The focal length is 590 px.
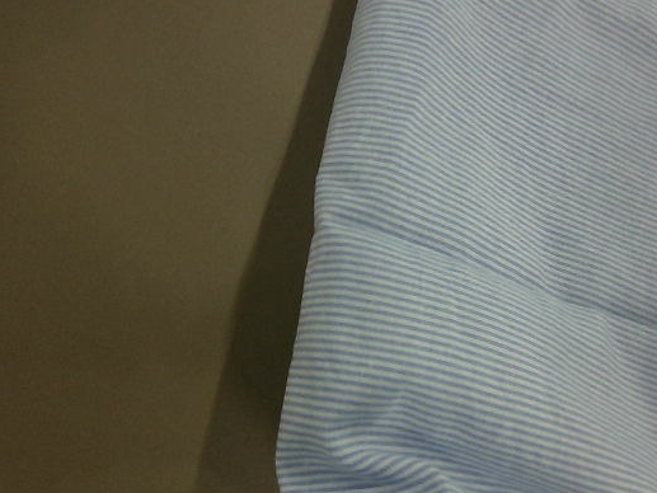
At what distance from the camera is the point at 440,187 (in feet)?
0.65

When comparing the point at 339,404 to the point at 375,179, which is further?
the point at 375,179

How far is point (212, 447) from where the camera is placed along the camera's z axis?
0.630 feet

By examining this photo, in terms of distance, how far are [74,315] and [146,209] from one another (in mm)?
41

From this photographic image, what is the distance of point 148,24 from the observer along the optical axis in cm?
20.6

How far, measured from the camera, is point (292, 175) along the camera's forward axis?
21.1cm

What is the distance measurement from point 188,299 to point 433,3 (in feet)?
0.45

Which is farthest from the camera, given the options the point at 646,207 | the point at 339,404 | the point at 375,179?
the point at 646,207

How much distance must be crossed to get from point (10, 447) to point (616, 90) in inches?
10.00

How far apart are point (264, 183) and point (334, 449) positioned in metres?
0.09

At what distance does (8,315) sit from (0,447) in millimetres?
40

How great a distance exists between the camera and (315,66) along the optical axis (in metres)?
0.22

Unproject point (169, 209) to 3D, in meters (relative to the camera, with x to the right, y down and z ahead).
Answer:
(-0.054, -0.013, 0.199)

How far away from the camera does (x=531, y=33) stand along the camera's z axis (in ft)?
0.77

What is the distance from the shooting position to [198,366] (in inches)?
7.66

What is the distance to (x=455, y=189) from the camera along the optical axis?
0.655 feet

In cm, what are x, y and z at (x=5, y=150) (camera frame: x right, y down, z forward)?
(-10.4, -3.1, 19.0)

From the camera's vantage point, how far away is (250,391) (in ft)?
0.65

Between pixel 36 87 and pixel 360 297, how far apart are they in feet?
0.42

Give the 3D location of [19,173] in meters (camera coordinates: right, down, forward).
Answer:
(-0.100, -0.024, 0.190)

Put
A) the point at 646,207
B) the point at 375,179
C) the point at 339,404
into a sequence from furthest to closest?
the point at 646,207 > the point at 375,179 > the point at 339,404

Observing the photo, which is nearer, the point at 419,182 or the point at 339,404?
the point at 339,404

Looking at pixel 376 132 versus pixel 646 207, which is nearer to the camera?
pixel 376 132
